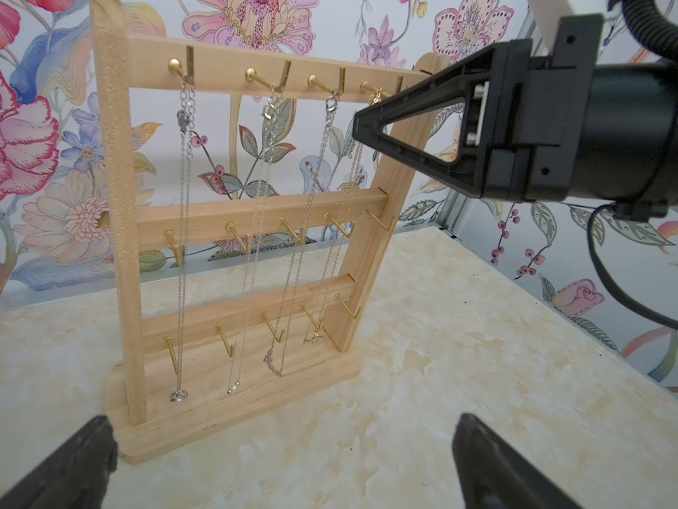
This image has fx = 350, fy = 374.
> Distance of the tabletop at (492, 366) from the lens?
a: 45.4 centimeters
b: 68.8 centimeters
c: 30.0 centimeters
a: 45.4 centimeters
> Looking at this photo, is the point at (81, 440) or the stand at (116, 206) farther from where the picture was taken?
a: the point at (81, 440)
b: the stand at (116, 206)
b: the stand at (116, 206)
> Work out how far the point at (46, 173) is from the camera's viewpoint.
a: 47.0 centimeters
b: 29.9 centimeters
b: 29.9 centimeters
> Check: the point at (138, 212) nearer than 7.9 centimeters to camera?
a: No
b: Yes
a: No
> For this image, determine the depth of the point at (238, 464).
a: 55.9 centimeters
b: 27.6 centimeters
b: 27.6 centimeters
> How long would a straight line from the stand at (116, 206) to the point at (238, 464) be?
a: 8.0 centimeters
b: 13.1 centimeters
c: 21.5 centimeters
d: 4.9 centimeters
c: 21.5 centimeters
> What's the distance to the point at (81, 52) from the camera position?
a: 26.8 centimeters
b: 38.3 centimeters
a: 26.8 centimeters
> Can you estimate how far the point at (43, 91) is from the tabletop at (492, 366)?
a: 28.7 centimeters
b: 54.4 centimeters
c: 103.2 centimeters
b: 54.4 centimeters
